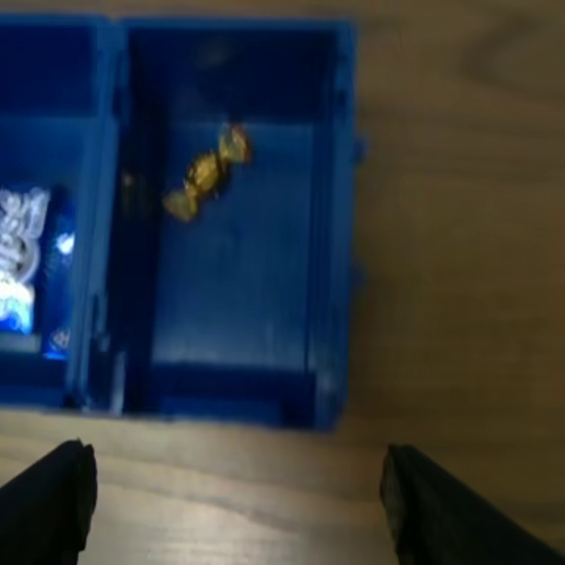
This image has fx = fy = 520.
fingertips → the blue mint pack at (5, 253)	20 cm.
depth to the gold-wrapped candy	27 cm.
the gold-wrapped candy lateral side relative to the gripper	Left.
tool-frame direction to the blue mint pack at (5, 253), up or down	Down.
